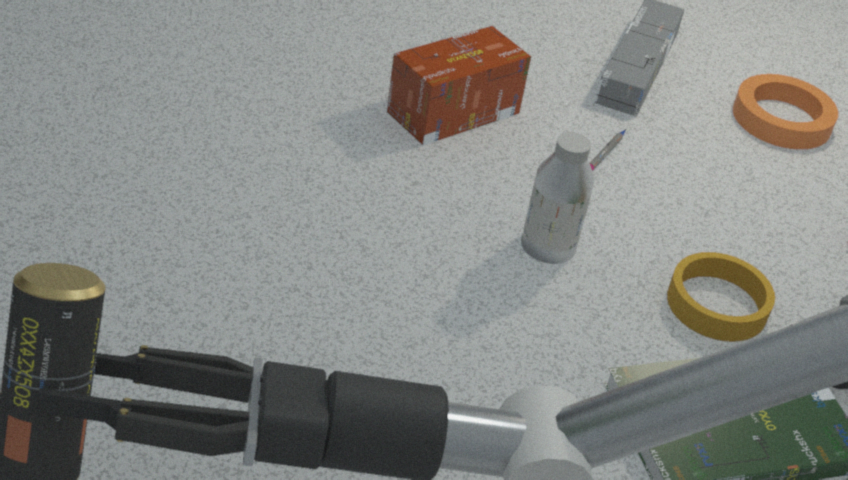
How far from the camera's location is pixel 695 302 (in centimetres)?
107.5

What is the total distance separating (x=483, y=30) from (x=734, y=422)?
50.8cm

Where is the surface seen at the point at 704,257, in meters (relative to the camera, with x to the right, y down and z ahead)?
(0.255, 0.016, 1.124)

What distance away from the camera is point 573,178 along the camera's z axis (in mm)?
1072

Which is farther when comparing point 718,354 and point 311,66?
point 311,66

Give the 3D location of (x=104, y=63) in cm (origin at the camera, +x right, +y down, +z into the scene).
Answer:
(-33.1, -18.3, 128.1)

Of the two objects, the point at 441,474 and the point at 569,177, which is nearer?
the point at 441,474

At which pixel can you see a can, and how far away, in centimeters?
(47, 361), 72.2 centimeters

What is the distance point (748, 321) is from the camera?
106.5cm

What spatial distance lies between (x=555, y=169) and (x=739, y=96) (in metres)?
0.36

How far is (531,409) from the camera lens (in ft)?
2.60

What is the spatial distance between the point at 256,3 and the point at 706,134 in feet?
1.72

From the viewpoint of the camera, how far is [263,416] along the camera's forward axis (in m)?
0.73

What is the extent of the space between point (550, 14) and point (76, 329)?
891 mm

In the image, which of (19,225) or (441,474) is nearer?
(441,474)

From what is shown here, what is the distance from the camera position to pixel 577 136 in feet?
3.54

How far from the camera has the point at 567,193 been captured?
1.07 meters

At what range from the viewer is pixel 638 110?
4.340ft
